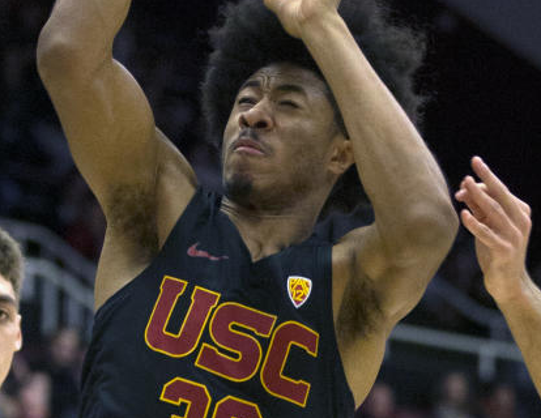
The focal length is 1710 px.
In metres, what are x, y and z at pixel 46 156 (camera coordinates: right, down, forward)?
(-2.02, -0.48, 15.31)

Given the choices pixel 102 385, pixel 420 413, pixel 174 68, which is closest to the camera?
pixel 102 385

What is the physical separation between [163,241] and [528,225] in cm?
81

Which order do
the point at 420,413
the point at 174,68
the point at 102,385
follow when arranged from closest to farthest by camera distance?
the point at 102,385, the point at 420,413, the point at 174,68

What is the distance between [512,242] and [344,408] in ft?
1.65

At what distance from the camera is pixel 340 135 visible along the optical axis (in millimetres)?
3865

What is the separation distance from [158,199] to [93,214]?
11.2 m

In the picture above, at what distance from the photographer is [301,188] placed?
3824 millimetres

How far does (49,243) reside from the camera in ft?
44.1

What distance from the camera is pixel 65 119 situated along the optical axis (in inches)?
141

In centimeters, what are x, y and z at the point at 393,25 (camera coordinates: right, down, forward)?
(31, -46, 430)

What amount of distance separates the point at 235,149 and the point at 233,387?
0.56 meters

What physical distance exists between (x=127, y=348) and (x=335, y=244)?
0.54m

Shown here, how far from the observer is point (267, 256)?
3686 mm

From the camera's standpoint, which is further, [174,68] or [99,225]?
[174,68]

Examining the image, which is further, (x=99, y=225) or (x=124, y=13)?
(x=99, y=225)

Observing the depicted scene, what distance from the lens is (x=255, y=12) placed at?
13.4ft

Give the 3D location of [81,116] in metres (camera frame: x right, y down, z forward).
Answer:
(-0.39, -0.19, 3.55)

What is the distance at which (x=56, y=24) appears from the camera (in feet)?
11.6

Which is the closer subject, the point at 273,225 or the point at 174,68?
the point at 273,225

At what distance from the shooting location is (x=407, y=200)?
11.7ft

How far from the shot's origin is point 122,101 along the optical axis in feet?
11.7

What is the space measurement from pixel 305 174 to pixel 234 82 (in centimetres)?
43
